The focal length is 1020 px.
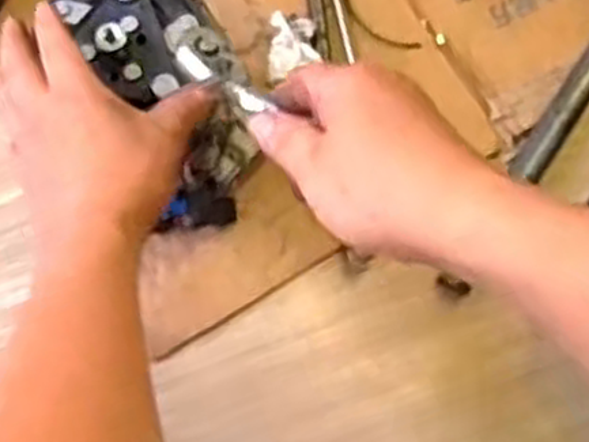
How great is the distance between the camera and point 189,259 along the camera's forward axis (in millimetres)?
791

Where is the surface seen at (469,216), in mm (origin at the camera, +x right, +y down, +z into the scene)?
(65, -2, 390)

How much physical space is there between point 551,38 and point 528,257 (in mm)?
528

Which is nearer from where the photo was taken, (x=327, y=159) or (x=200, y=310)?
(x=327, y=159)

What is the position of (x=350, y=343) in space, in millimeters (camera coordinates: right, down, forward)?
(42, 93, 807)

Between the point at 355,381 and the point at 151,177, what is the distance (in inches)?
13.33

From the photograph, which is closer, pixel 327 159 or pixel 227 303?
pixel 327 159

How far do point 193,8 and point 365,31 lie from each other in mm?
243

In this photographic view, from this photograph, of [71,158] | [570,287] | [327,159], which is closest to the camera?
[570,287]

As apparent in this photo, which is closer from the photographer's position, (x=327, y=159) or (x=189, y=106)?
(x=327, y=159)

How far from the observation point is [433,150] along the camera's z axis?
1.336 ft

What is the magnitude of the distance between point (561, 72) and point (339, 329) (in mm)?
281

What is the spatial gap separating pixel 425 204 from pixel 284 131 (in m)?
0.086

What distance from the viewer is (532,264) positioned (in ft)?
1.258

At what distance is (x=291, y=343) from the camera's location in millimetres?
801

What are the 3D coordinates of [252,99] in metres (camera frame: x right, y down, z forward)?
(-0.020, -0.058, 0.491)

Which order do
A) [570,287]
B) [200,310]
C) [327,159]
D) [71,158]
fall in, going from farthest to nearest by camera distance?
1. [200,310]
2. [71,158]
3. [327,159]
4. [570,287]

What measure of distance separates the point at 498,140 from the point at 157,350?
32.2 centimetres

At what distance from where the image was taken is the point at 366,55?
833mm

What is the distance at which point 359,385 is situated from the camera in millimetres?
806

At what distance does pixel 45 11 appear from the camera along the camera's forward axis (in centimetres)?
57.3

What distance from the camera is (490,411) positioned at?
80.4 centimetres

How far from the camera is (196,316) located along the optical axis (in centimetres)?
78.6
